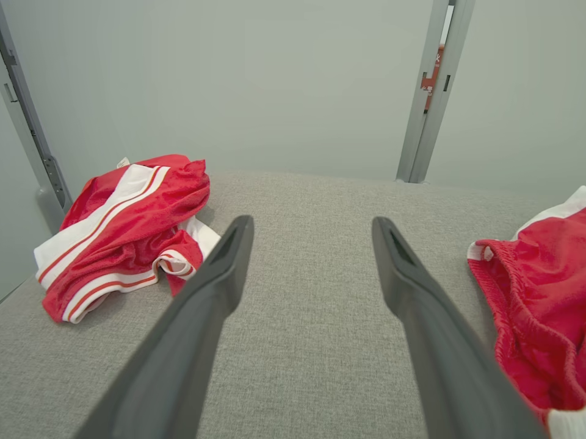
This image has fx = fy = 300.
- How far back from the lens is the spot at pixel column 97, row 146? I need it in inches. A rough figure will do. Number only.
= 32
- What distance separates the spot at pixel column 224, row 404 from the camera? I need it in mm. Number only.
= 190
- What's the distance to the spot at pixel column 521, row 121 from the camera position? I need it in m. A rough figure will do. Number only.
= 0.66
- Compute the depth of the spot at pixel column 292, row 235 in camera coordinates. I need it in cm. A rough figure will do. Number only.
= 32
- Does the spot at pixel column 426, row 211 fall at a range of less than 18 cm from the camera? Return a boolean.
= false
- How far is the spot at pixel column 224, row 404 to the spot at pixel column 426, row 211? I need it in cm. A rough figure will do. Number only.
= 31
